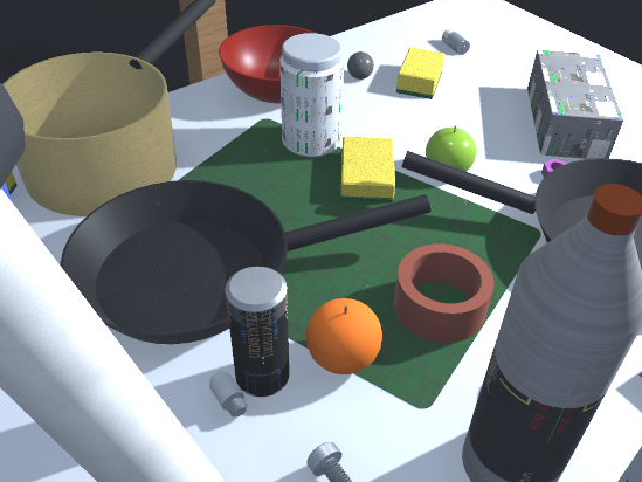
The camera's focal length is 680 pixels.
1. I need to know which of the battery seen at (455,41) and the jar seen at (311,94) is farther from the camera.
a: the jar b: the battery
b
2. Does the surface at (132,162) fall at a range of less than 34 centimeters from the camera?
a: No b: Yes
a
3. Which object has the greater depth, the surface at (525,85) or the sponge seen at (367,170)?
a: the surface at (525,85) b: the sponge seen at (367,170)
a
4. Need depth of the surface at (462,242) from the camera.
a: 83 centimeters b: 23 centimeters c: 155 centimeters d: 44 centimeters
a
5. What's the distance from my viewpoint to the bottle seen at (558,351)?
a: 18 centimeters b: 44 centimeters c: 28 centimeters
b
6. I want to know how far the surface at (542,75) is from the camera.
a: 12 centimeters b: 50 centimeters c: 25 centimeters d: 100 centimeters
d
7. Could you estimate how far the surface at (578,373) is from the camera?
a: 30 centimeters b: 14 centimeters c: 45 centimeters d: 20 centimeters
c
